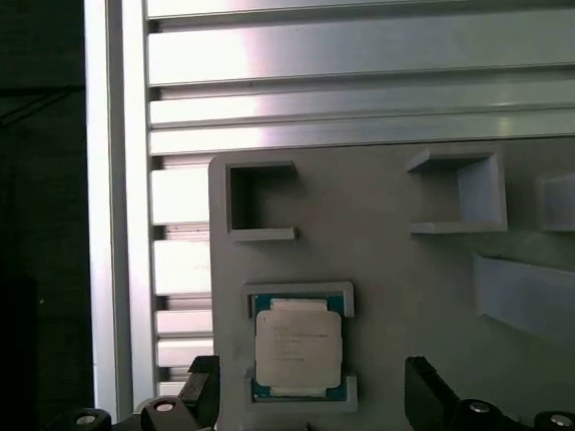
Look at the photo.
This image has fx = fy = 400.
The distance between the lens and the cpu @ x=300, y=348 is 7.8 inches.
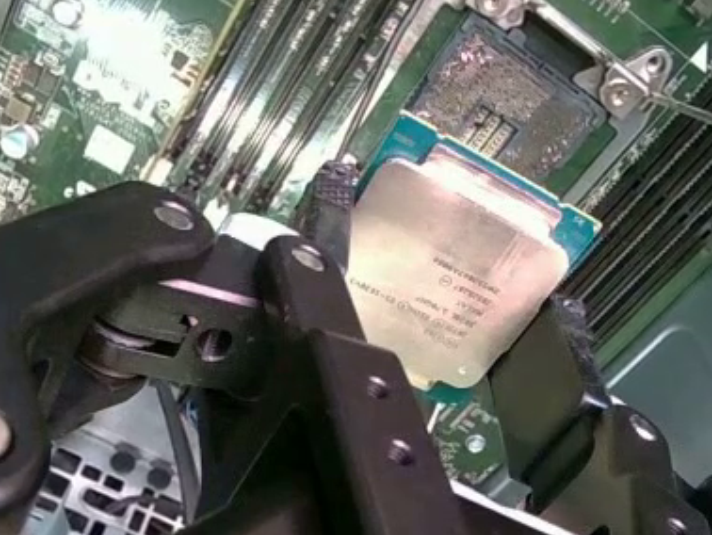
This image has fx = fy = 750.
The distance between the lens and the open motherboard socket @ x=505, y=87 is 8.8 inches.
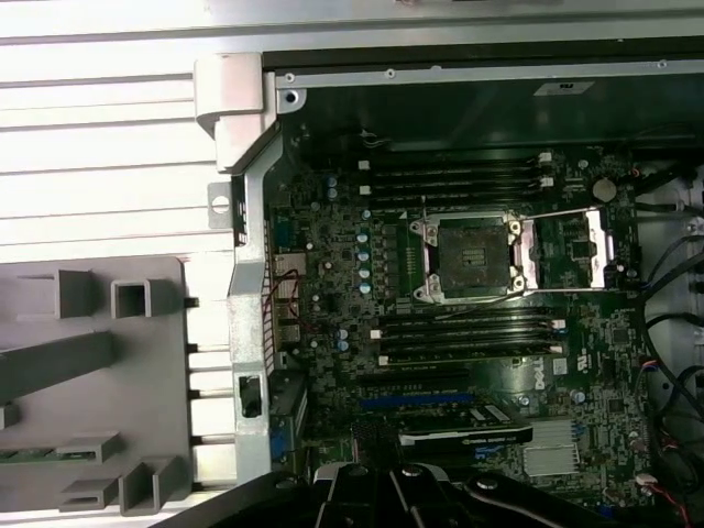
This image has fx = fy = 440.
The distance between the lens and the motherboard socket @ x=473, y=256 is 14.2 inches.
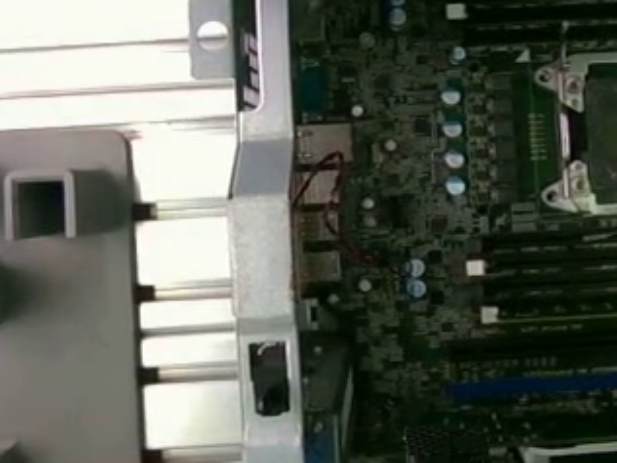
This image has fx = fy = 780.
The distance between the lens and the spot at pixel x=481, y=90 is 13.7 inches.
